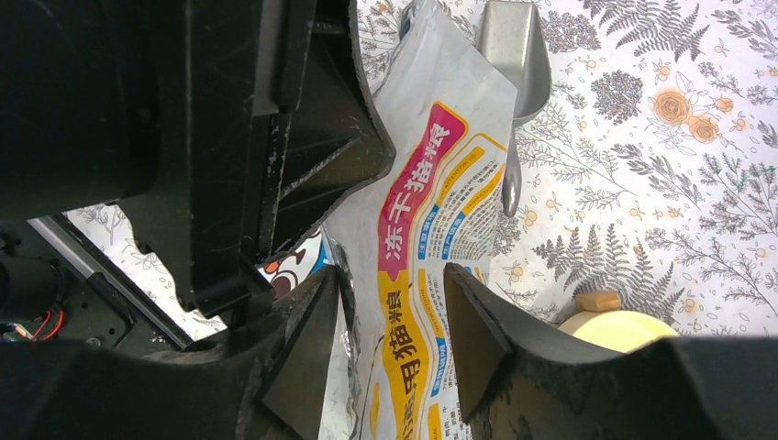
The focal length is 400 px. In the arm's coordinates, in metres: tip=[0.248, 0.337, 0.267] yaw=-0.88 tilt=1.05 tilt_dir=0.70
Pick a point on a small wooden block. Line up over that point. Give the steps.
Small wooden block: pixel (593, 302)
Where the gripper would land: (393, 277)
Offset right in the image ≈ 0.179 m
Offset up in the image ≈ -0.016 m
Image right, in the arm's axes = (cos(yaw), sin(yaw)) = (cos(-0.88), sin(-0.88)) = (0.637, -0.771)
Image up, in the arm's axes = (-sin(yaw), cos(yaw)) = (0.771, 0.637)
Move = offset right × image right + offset up × image up = 0.179 × (0.637, -0.771) + (-0.016) × (0.771, 0.637) = (0.102, -0.148) m
Goal = tip + move = (0.248, 0.337) + (0.102, -0.148) = (0.350, 0.189) m
Distance to move = √(0.102² + (-0.148)²) = 0.180 m
Lined up before the move (within 0.02 m)? 0.180 ≥ 0.02, so no
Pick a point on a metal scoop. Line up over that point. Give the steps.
Metal scoop: pixel (511, 45)
Where the gripper would land: (393, 277)
Offset right in the image ≈ 0.126 m
Offset up in the image ≈ 0.264 m
Image right, in the arm's axes = (cos(yaw), sin(yaw)) = (cos(-0.88), sin(-0.88)) = (0.637, -0.771)
Image up, in the arm's axes = (-sin(yaw), cos(yaw)) = (0.771, 0.637)
Move = offset right × image right + offset up × image up = 0.126 × (0.637, -0.771) + 0.264 × (0.771, 0.637) = (0.284, 0.071) m
Goal = tip + move = (0.248, 0.337) + (0.284, 0.071) = (0.532, 0.408) m
Distance to move = √(0.284² + 0.071²) = 0.293 m
Lined up before the move (within 0.02 m)? 0.293 ≥ 0.02, so no
